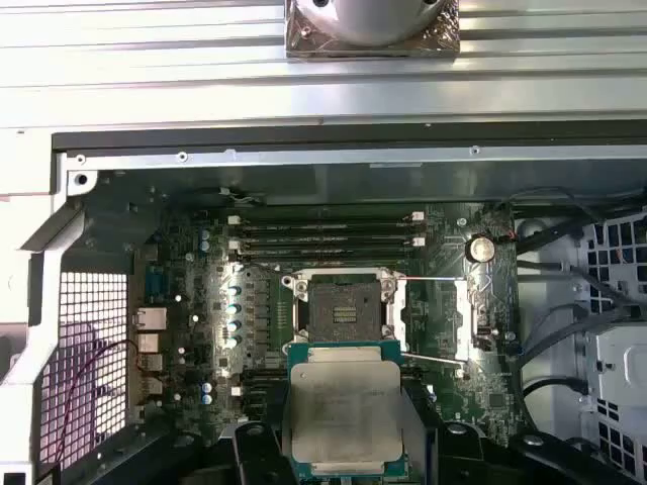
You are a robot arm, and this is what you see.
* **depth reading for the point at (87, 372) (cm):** 25
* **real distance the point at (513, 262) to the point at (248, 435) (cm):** 29
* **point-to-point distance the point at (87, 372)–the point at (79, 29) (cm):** 19
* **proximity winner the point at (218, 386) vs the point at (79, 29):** point at (79, 29)
